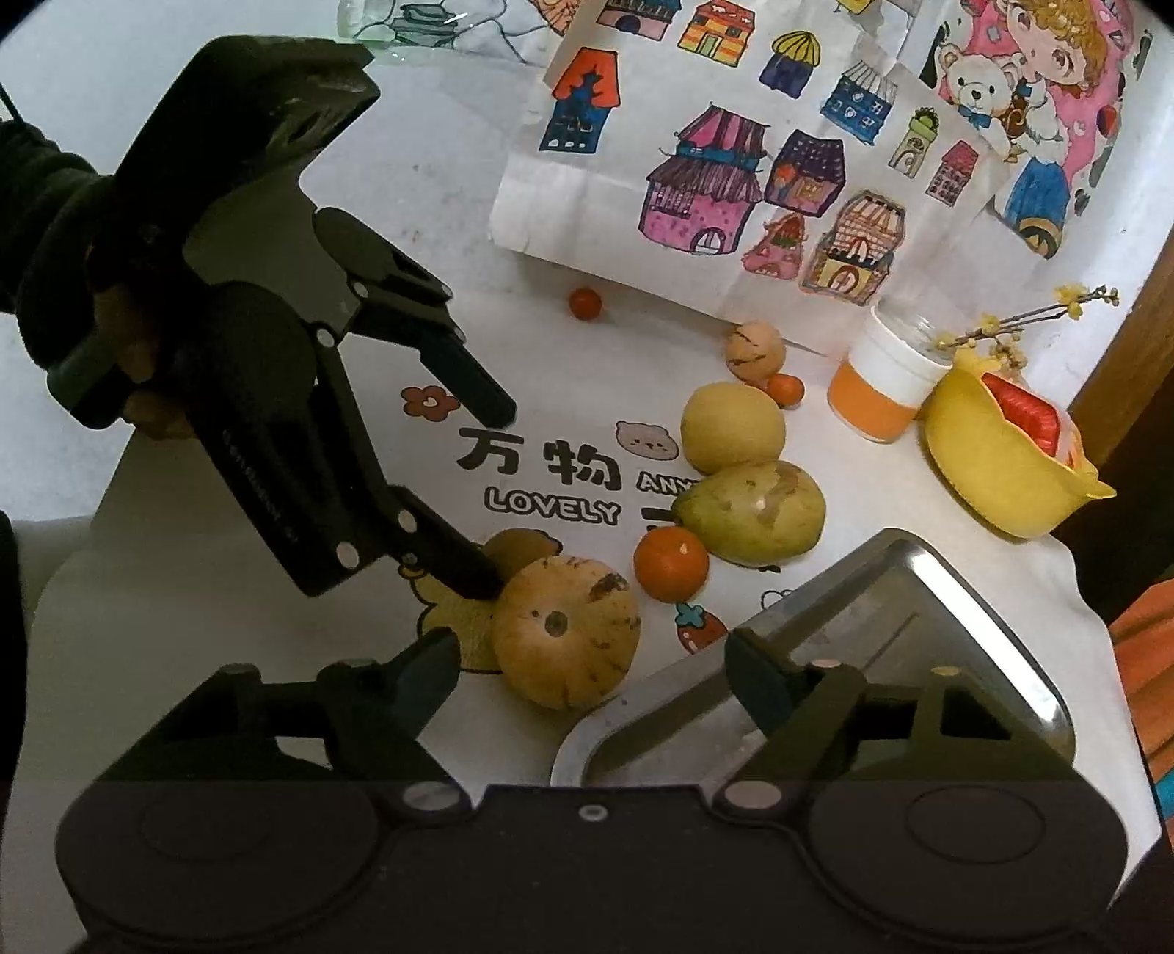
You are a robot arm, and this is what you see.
Which of the yellow fruit at 731,422 or the tan round fruit at 564,634 would a ball rolled straight from the camera at constant speed hit first, if aimed at each in turn? Answer: the tan round fruit
The arm must reach the greenish fruit at 756,514, starting from the tan round fruit at 564,634; which direction across the image is that, left or right? Answer: right
If a fog effect that thickens with distance were added to this image, which of the yellow fruit at 731,422 or the tan round fruit at 564,634 would look more washed out? Answer: the yellow fruit
So that the arms' paths don't cross, which object should the right-hand arm in the image handle, the tan round fruit at 564,634 or the greenish fruit at 756,514? Answer: the greenish fruit
